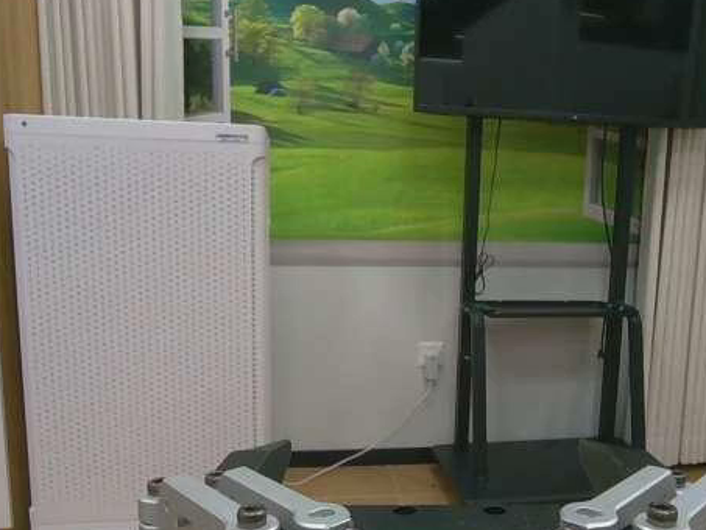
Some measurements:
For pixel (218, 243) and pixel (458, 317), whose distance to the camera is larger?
Pixel (458, 317) is further away.

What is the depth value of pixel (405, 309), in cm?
204cm from the camera.

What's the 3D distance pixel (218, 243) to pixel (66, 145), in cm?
Straight line: 39cm.

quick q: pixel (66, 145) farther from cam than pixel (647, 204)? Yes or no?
no

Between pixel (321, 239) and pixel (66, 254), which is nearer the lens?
Going with pixel (66, 254).

